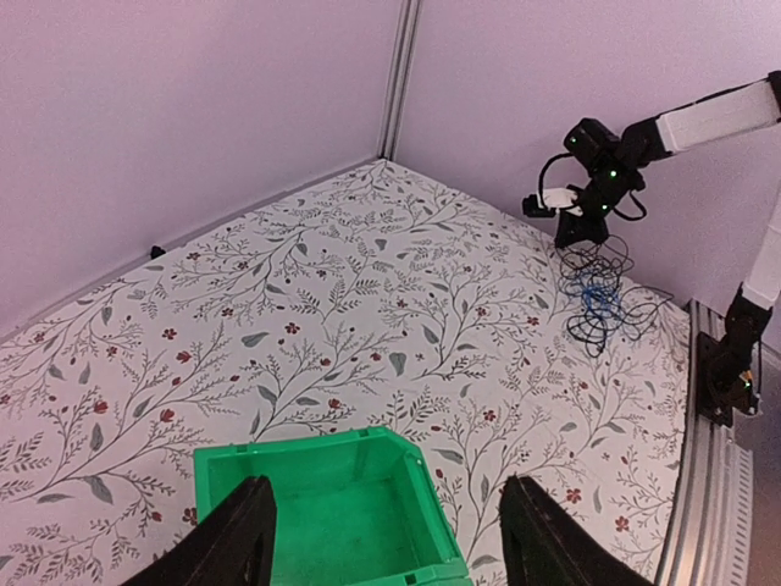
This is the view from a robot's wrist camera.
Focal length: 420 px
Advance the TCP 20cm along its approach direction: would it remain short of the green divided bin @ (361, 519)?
No
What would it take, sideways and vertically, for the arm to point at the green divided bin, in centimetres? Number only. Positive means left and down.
[2.1, 21.8]
